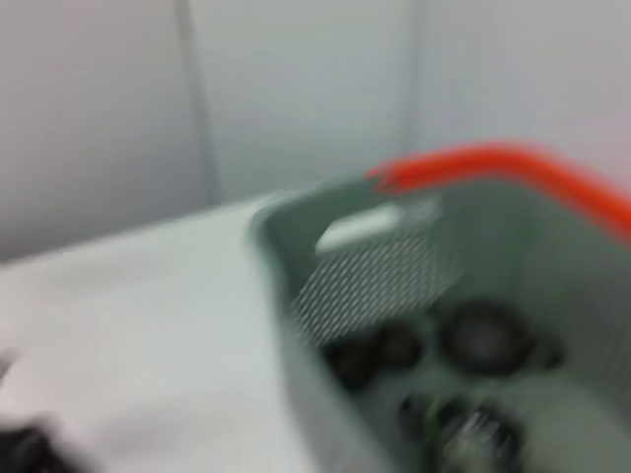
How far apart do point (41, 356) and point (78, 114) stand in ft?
0.903

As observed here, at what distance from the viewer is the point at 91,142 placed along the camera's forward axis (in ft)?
2.303

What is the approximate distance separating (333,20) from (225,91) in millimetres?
158

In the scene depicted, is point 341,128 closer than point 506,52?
No

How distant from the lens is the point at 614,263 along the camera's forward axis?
444mm

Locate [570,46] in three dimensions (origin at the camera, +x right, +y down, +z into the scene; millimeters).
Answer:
(220, -171, 534)

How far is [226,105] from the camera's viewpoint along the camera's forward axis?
0.745 meters

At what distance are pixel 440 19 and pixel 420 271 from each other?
0.322 m

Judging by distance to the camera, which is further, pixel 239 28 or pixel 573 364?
pixel 239 28

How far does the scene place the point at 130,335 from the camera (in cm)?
58.1

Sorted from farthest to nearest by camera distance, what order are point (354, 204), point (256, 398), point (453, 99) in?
point (453, 99), point (256, 398), point (354, 204)

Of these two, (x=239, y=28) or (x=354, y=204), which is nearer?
(x=354, y=204)

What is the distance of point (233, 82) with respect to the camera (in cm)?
72.9

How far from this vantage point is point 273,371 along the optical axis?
1.797 ft

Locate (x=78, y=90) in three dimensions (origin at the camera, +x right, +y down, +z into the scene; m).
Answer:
(-0.266, -0.165, 0.661)

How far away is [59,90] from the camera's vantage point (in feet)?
2.142

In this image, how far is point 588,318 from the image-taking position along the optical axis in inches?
18.74

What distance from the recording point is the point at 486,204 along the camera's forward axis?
507 millimetres

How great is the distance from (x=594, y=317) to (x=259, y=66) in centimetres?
47.4

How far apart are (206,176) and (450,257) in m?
0.385

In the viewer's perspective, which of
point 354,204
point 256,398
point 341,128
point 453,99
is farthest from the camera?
point 341,128

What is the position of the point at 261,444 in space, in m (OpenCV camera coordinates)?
(-0.048, 0.166, 0.487)

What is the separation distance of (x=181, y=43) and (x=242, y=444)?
44.1cm
